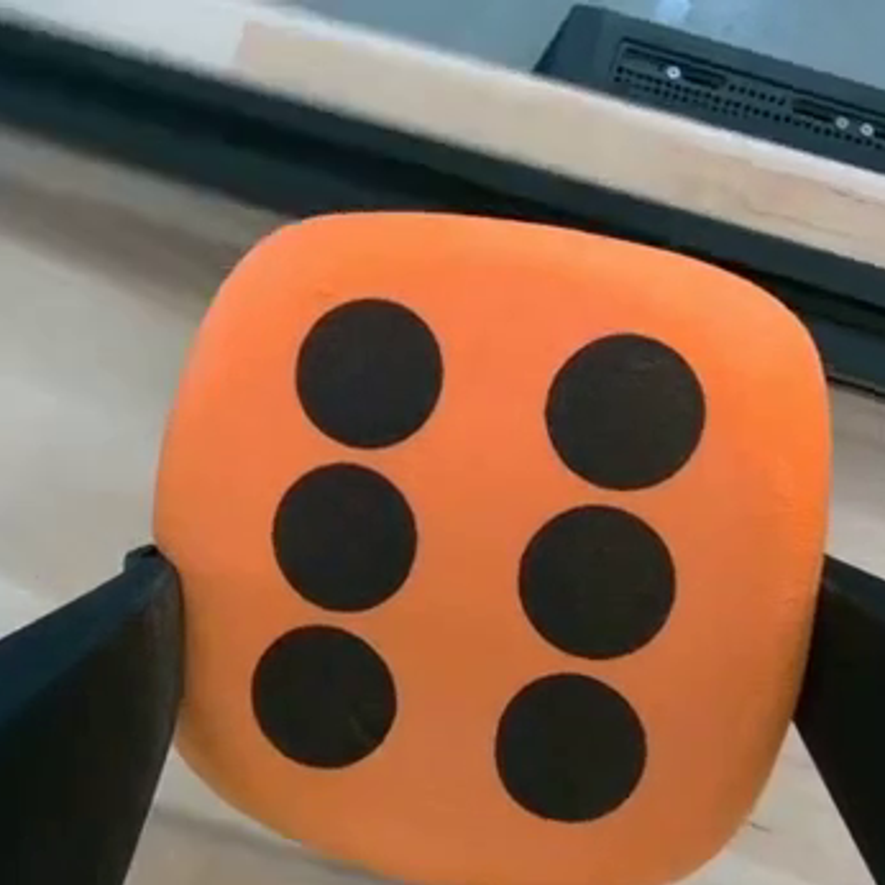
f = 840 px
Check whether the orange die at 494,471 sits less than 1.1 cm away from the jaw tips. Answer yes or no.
No.

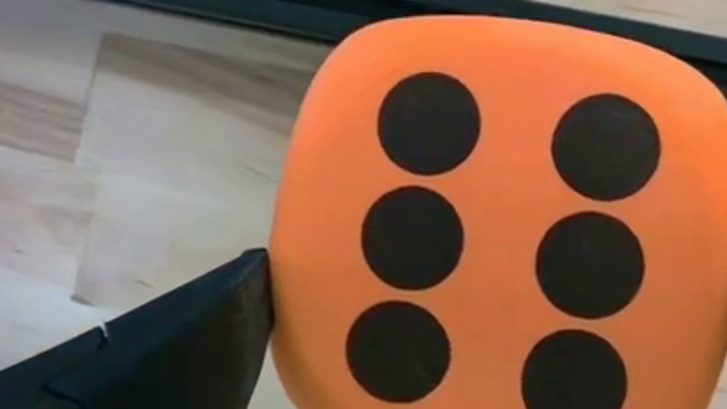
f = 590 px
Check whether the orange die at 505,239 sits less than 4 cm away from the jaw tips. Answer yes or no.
Yes.

